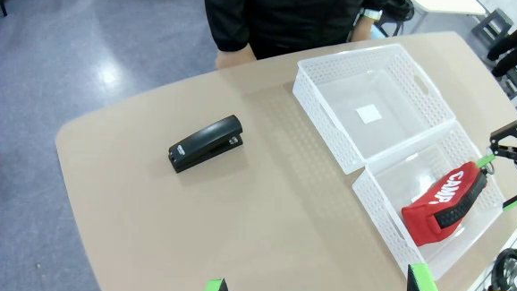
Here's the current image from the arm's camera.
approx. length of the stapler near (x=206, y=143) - 12 cm
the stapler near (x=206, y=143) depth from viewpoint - 46 cm
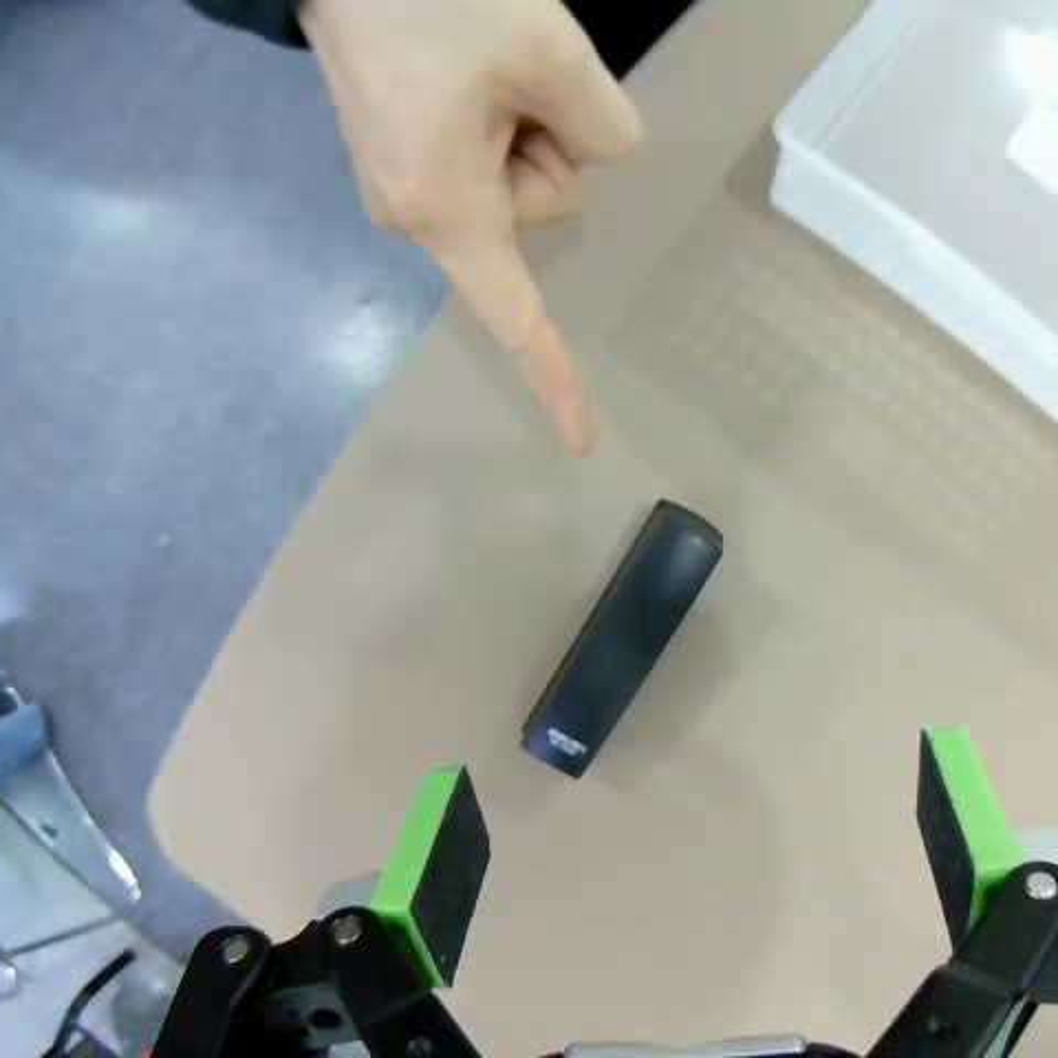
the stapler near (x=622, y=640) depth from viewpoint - 30 cm
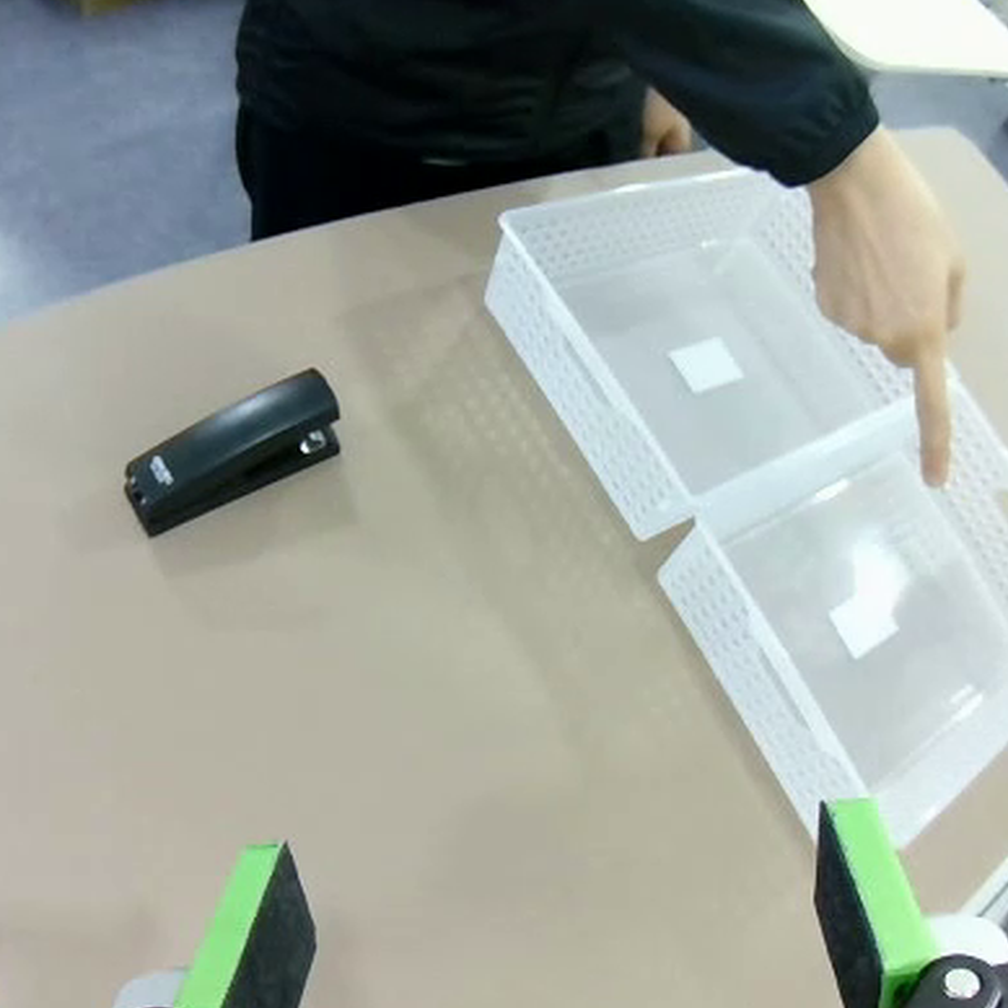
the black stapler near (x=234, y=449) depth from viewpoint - 46 cm
